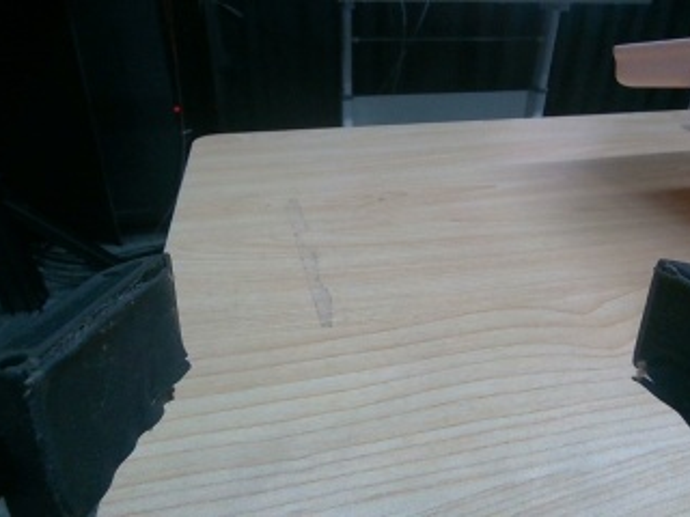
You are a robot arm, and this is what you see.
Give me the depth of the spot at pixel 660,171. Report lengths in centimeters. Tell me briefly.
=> In camera coordinates, the spot at pixel 660,171 has a depth of 39.6 centimeters.
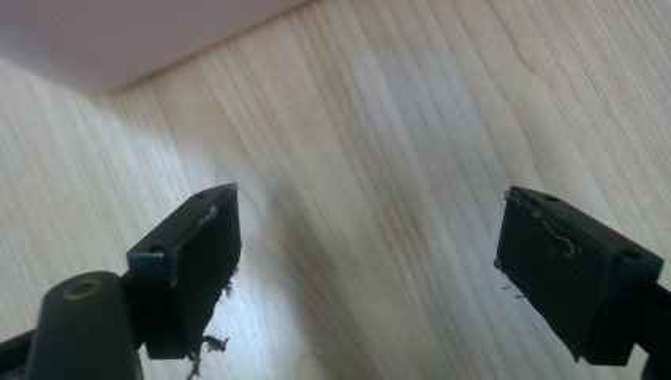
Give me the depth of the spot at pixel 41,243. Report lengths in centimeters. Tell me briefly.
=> In camera coordinates, the spot at pixel 41,243 has a depth of 12.4 centimeters.
